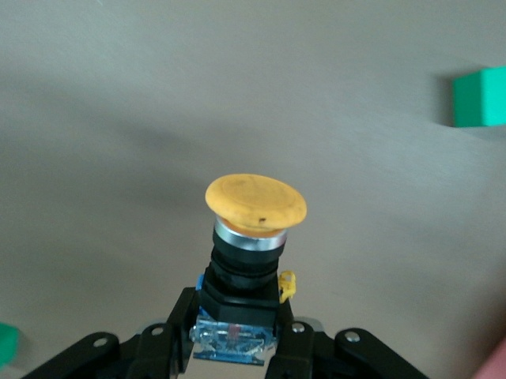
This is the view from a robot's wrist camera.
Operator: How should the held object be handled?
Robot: Keep a steady grip on its lower body and avoid pressing the rounded top.
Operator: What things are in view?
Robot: A push-button switch held in a black gripper, two green objects and part of a pink object are in view on or above a grey surface.
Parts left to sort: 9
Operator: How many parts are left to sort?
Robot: There are 9 parts left to sort.
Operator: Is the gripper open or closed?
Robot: Closed around an object
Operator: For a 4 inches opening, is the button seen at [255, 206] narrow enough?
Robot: Yes
